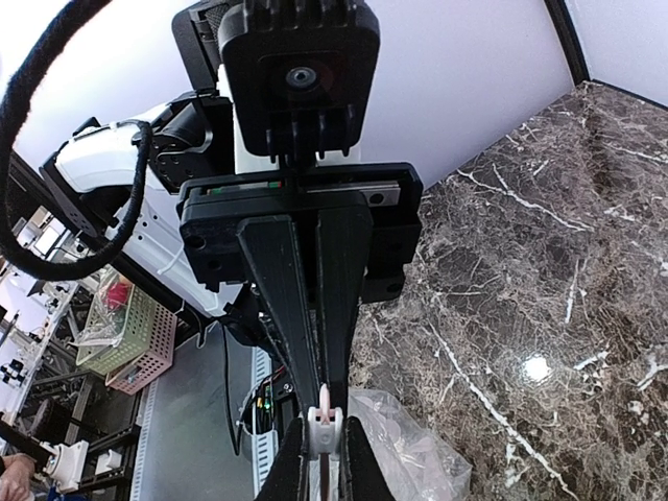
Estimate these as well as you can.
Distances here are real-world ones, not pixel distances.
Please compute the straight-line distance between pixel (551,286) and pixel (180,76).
Around 61.2 centimetres
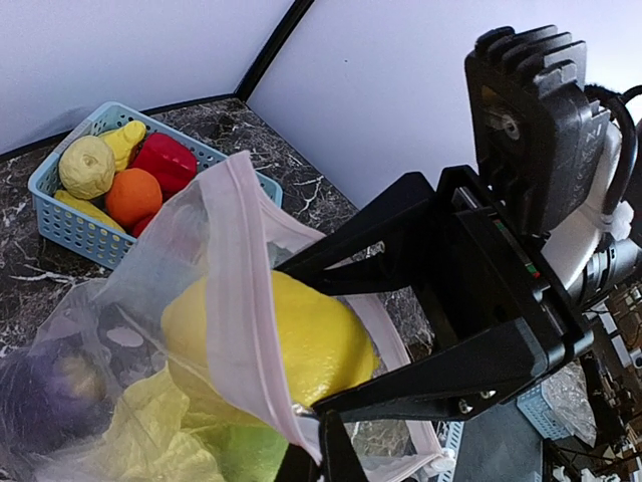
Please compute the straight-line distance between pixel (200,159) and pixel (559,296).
Around 47.6 centimetres
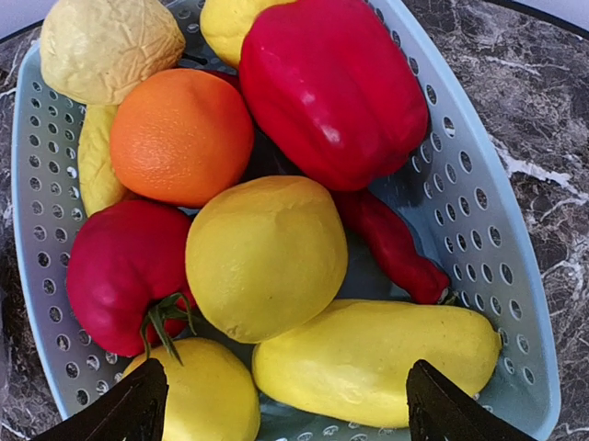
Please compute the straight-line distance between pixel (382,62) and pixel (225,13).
Around 8.7 centimetres
